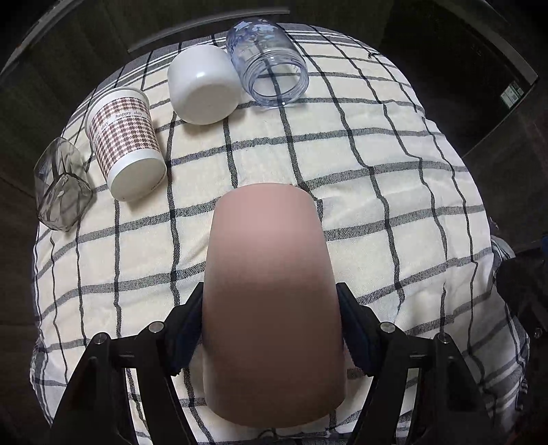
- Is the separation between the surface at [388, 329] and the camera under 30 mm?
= no
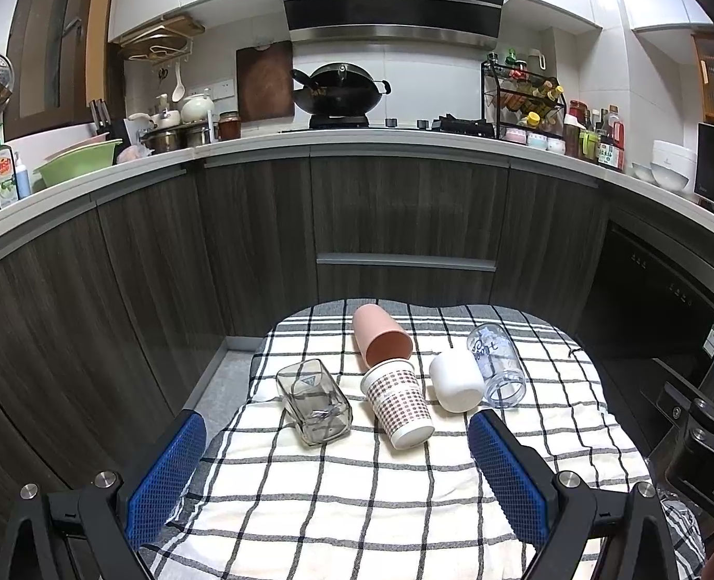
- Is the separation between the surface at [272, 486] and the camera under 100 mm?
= no
